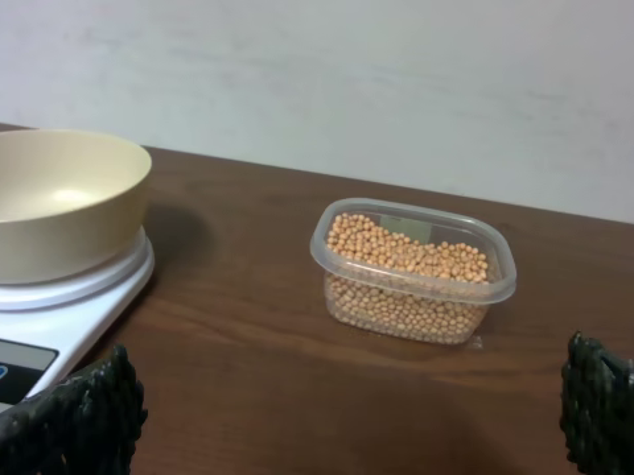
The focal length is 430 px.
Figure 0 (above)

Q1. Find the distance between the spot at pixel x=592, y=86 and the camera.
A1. Looks like 51.4 centimeters.

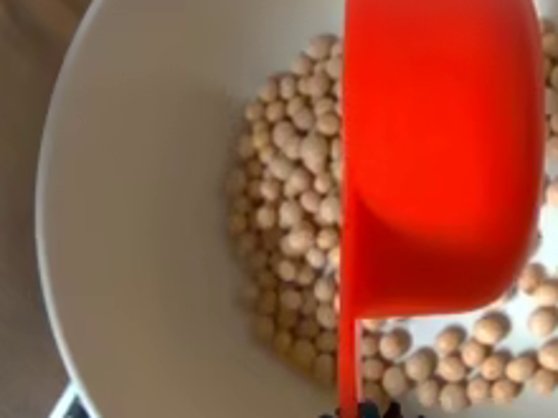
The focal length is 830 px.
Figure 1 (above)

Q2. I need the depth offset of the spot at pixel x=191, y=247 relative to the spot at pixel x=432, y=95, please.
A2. Something like 13.1 centimeters.

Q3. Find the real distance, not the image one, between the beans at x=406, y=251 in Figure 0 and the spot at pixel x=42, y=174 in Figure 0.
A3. Around 32.5 centimeters.

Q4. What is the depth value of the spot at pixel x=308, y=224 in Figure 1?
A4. The camera is 22.9 centimeters from the spot at pixel x=308, y=224 in Figure 1.

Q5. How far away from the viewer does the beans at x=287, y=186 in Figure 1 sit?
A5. Approximately 23.1 centimeters.

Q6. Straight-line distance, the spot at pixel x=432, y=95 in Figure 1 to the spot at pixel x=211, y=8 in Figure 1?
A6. About 12.8 centimeters.

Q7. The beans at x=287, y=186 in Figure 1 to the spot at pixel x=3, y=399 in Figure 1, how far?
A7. Estimated: 15.5 centimeters.

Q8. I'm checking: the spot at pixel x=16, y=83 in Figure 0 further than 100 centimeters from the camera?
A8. No.

